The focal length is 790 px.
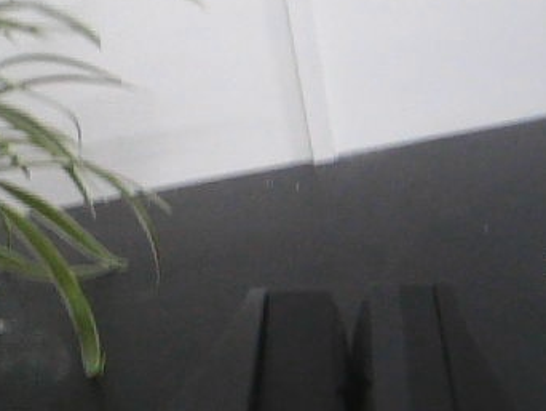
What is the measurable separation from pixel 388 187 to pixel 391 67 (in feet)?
0.571

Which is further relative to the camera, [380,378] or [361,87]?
[361,87]

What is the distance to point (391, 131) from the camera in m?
0.903

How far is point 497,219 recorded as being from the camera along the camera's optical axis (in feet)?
2.148

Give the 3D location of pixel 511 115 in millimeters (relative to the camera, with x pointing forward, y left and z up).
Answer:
(903, -280, 104)

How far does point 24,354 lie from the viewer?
596mm

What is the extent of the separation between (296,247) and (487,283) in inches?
7.16

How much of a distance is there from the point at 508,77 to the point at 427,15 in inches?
4.84

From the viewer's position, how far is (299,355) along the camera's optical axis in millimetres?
101

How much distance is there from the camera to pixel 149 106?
34.63 inches

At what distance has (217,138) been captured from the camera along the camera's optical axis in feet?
2.939

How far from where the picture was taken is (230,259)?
2.231ft

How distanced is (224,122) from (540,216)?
1.258 feet

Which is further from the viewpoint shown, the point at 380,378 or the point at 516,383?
the point at 516,383

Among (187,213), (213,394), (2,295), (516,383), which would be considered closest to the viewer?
(213,394)

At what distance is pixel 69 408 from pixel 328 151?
46.6 cm

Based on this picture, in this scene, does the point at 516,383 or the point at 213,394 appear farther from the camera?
the point at 516,383

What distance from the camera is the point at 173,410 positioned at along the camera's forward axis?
9.0 centimetres

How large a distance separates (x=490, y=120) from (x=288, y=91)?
0.241 metres

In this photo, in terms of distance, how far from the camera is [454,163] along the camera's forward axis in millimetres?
804

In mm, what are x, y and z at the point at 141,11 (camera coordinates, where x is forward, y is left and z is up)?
(844, 140, 206)

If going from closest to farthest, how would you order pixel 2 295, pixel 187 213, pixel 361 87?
1. pixel 2 295
2. pixel 187 213
3. pixel 361 87

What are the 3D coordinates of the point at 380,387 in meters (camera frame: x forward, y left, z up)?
(0.091, -0.012, -0.021)
